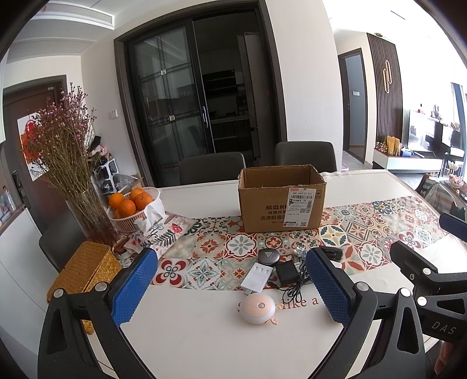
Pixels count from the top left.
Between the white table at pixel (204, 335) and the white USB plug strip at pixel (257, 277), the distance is 18 cm.
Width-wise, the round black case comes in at 6 cm.
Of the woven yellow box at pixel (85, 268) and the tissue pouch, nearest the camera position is the woven yellow box.
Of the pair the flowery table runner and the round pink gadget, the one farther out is the flowery table runner.
